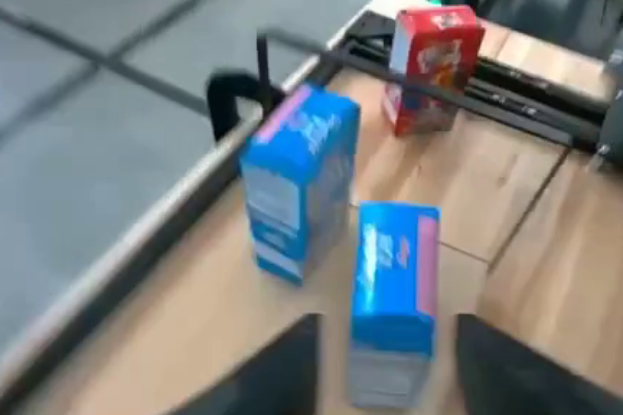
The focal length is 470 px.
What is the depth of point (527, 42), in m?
0.613
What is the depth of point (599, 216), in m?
0.466
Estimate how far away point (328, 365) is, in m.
0.313
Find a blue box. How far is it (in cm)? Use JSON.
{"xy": [299, 153], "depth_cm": 24.8}
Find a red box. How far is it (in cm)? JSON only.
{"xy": [437, 30], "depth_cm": 40.7}
